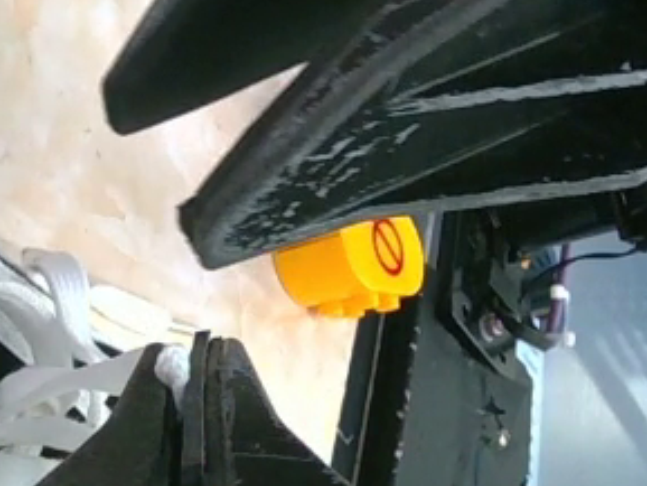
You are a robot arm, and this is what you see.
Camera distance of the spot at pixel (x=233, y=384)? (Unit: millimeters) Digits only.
121

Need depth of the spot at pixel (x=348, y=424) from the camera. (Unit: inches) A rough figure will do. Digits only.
15

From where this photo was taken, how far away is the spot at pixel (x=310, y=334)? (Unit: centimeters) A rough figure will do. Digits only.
38

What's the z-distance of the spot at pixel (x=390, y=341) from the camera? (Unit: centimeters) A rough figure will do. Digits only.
43

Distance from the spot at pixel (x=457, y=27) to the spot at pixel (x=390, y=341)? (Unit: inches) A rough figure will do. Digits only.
12

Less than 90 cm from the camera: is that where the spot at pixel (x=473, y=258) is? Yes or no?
Yes

